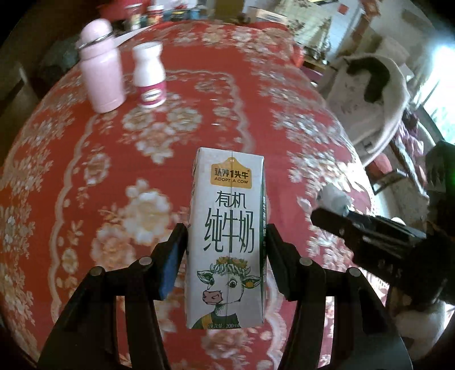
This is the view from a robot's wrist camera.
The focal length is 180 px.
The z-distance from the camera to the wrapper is 14 cm.
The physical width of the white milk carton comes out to 4 cm.
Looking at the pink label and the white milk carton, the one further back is the pink label.
